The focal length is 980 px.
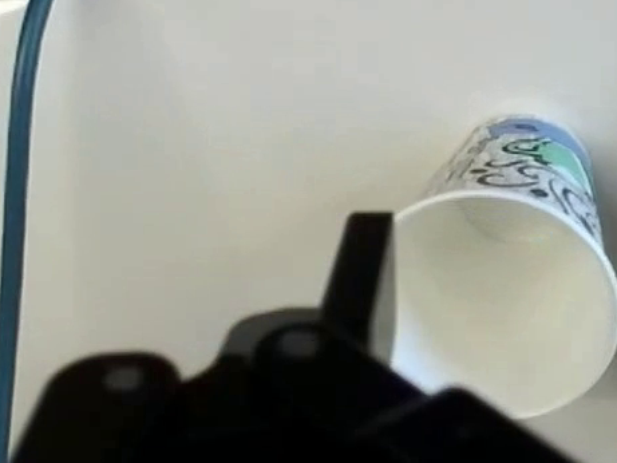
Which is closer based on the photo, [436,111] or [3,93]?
[436,111]

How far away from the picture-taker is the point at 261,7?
0.420 m

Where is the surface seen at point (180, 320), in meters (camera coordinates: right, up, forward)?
(-0.062, -0.043, 0.511)

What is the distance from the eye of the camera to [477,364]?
37.1 centimetres

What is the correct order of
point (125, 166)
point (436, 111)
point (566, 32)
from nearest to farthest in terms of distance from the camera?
point (566, 32)
point (436, 111)
point (125, 166)

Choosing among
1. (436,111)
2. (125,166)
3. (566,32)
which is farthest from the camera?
(125,166)

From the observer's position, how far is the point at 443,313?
1.306ft

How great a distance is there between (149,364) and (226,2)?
0.327 metres

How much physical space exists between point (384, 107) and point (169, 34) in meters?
0.100

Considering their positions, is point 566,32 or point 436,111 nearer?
point 566,32

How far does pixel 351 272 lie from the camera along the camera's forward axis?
0.138 m

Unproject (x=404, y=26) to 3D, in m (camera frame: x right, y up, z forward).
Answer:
(0.040, 0.086, 0.404)

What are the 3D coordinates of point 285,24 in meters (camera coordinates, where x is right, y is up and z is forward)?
(-0.009, 0.088, 0.420)

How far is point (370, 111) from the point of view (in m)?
0.427

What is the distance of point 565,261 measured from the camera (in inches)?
16.59

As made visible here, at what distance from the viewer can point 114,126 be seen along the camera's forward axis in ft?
1.540

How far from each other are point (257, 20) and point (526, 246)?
6.04 inches

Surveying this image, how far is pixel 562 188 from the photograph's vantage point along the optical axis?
329mm

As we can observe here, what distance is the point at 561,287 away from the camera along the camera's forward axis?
411 mm

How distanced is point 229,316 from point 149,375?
1.272 feet

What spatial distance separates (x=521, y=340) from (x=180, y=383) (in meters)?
0.289

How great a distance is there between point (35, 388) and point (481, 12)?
0.321 metres
